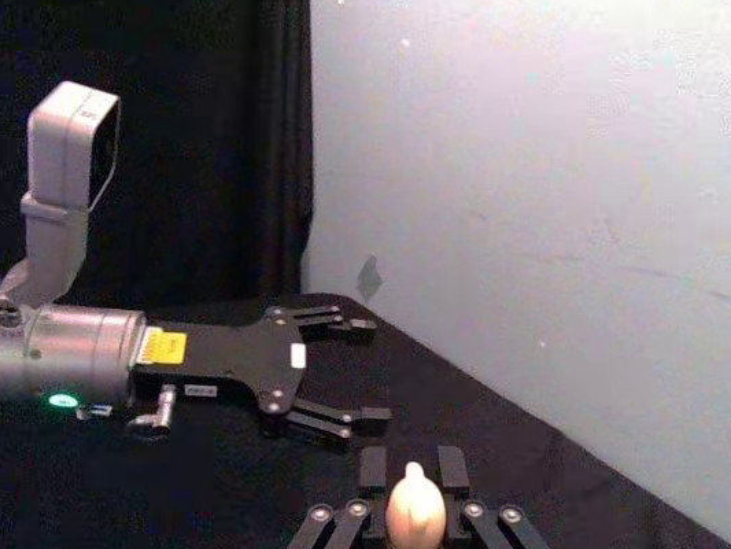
the point at (401, 353) depth (from camera) (cm):
67.4
the point at (170, 96) behind the point at (251, 338) (depth) (cm):
52.0
depth excess of the point at (76, 203) over the spoon at (417, 516) (cm):
10.8
front-most of the point at (697, 504), the point at (236, 165):
point at (697, 504)
